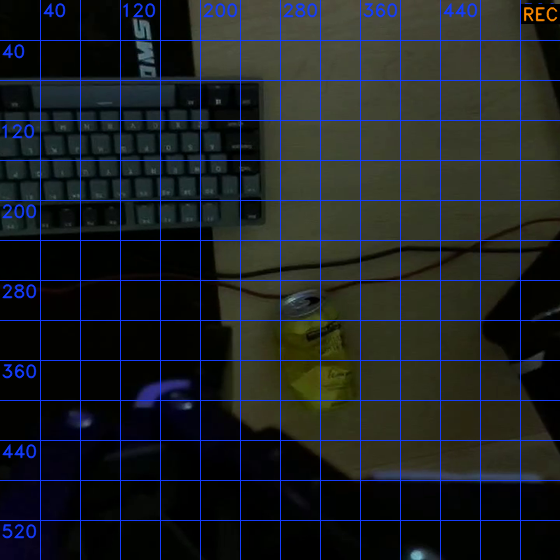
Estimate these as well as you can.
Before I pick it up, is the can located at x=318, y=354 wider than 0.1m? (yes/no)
No.
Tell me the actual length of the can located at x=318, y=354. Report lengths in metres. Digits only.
0.126
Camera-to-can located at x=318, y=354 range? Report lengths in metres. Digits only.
0.570
